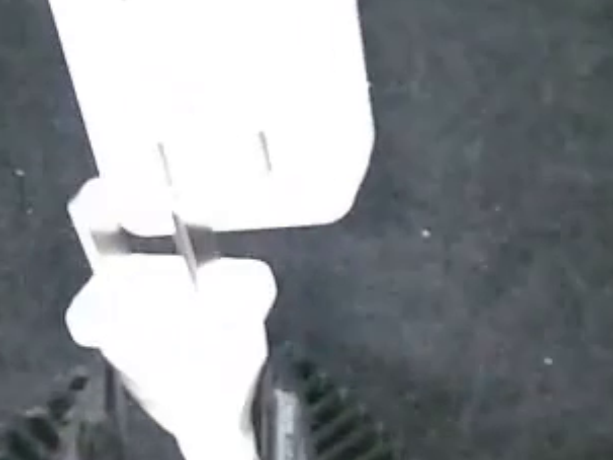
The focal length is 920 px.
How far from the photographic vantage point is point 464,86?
114 mm

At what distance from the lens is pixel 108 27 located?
9.5cm

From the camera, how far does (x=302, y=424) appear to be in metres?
0.11

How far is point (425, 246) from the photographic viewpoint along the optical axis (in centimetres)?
12.5

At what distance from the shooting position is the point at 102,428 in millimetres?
112

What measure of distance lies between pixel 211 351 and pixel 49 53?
45 mm

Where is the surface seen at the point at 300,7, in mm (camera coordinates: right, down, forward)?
(-1, -22, 92)

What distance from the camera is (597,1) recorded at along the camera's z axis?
0.351 ft

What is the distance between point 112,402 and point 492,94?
60 mm

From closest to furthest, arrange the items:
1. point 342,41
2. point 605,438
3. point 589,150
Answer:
point 342,41
point 589,150
point 605,438

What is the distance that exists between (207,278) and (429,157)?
3.2 centimetres

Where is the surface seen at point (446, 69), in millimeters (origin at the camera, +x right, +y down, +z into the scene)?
(16, -19, 113)

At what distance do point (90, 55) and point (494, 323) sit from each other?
0.07 m

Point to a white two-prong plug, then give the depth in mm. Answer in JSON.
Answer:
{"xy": [181, 347], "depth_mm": 115}

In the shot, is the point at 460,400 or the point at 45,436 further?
the point at 460,400

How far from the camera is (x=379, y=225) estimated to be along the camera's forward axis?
0.12 meters

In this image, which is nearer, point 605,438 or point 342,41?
point 342,41

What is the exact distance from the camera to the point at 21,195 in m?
0.13
